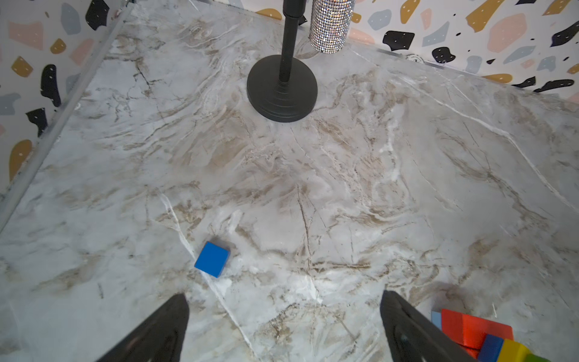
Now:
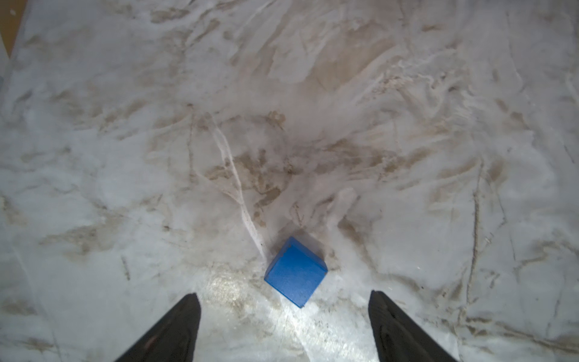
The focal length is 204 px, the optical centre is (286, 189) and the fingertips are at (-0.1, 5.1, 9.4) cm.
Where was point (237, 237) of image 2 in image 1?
[177, 251]
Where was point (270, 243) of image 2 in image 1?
[198, 249]
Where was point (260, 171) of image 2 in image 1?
[189, 211]
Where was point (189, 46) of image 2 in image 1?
[145, 158]
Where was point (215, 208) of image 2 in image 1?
[163, 237]
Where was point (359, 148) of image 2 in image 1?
[239, 190]
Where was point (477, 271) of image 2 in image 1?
[310, 237]
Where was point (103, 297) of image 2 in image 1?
[81, 317]
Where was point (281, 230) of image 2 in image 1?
[204, 240]
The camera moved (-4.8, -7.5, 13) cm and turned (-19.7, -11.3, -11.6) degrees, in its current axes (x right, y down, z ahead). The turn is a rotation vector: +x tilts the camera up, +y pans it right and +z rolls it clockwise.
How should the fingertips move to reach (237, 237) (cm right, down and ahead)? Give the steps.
In image 1: (177, 251)
Lens distortion: small
Without the rotation = (177, 251) rotated by (19.7, 11.3, 11.6) degrees = (224, 161)
Disparity in y = 161 − 237 = -76 px
Pixels from centre = 161 − 189 = -28 px
Depth = (focal length × move down − pixels from centre × move ahead) ÷ disparity = (204 × (-7.5) − (-28) × 13) ÷ (-76) = (-1530 − (-364)) ÷ (-76) = -1166 ÷ (-76) = 15.3 cm
Right of the camera ≈ -3.7 cm
Down from the camera ≈ 3.4 cm
Offset = (right, down, depth) − fingertips = (-3.7, 3.4, 15.3) − (-0.1, 5.1, 9.4) = (-3.6, -1.7, 5.9) cm
Between the fingers? no
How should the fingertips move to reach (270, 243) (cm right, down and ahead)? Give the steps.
In image 1: (198, 249)
Lens distortion: small
Without the rotation = (198, 249) rotated by (19.7, 11.3, 11.6) degrees = (242, 163)
Disparity in y = 163 − 243 = -80 px
Pixels from centre = 163 − 189 = -26 px
Depth = (focal length × move down − pixels from centre × move ahead) ÷ disparity = (204 × (-7.5) − (-26) × 13) ÷ (-80) = (-1530 − (-338)) ÷ (-80) = -1192 ÷ (-80) = 14.9 cm
Right of the camera ≈ -1.1 cm
Down from the camera ≈ 3.7 cm
Offset = (right, down, depth) − fingertips = (-1.1, 3.7, 14.9) − (-0.1, 5.1, 9.4) = (-1.0, -1.4, 5.5) cm
Between the fingers? no
